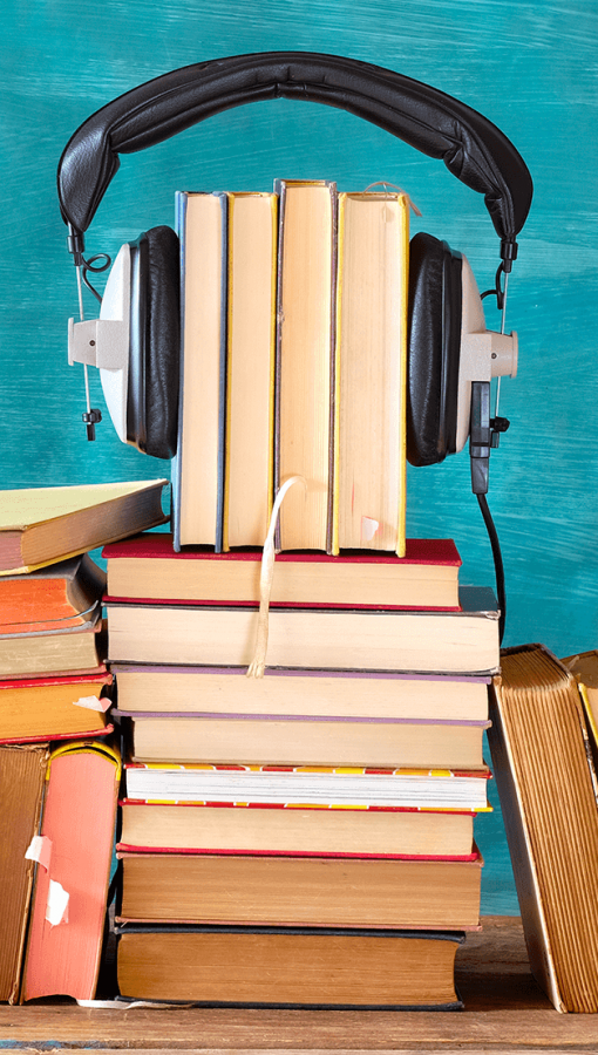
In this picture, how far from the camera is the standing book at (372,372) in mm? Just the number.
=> 736
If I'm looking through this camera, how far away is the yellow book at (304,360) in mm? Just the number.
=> 739
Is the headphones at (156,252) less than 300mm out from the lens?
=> no
